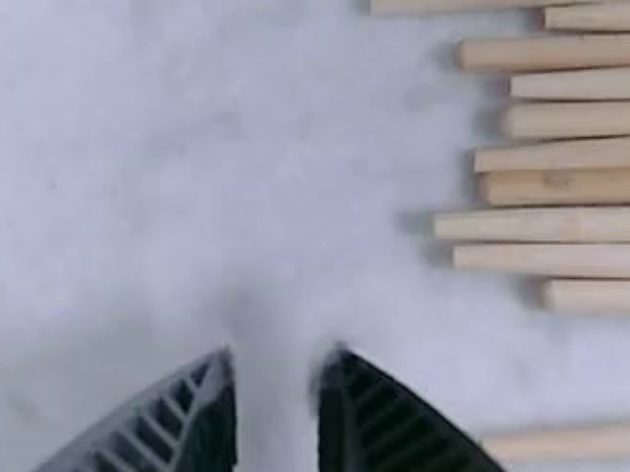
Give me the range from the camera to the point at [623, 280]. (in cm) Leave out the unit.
13.6
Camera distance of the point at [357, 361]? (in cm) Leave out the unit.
13.1
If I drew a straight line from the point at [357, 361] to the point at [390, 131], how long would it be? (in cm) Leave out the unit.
3.7
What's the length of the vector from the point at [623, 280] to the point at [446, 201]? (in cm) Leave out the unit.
2.9
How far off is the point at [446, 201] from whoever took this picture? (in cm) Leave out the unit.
14.0
